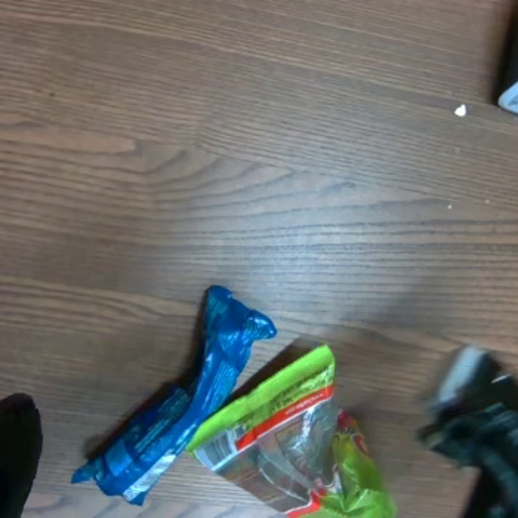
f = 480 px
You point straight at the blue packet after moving 112 millimeters left and 214 millimeters down.
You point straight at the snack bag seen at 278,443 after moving 6 millimeters left and 202 millimeters down.
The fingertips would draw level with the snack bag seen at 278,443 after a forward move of 179 millimeters.
